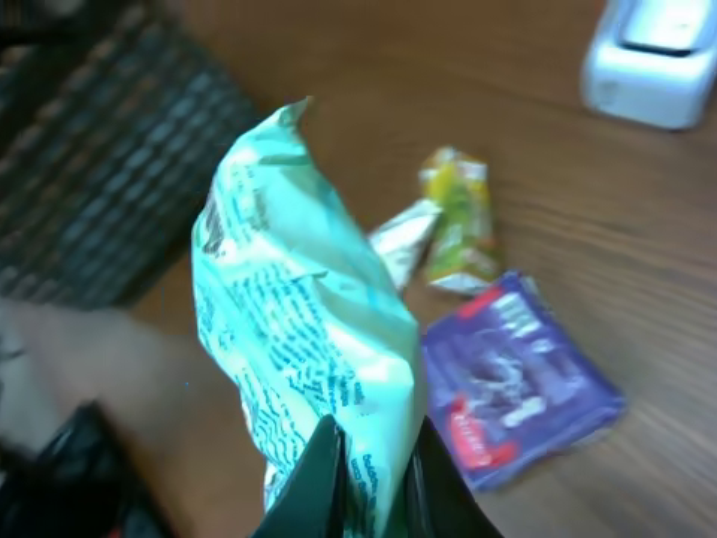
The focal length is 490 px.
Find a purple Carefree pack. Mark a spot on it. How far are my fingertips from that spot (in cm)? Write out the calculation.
Where the fingertips would meet: at (373, 444), depth ≈ 9.5 cm
Purple Carefree pack: at (523, 398), depth ≈ 34.0 cm
Forward = object depth - fingertip depth = 34.0 - 9.5 = 24.5 cm
Right of the fingertips ≈ 10.5 cm
Down from the fingertips ≈ 5.8 cm
Total distance = √(forward² + right² + down²) = √(24.5² + 10.5² + 5.8²) = 27.3 cm
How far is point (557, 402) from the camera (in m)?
0.330
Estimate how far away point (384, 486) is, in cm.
7.8
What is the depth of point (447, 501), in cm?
6.2
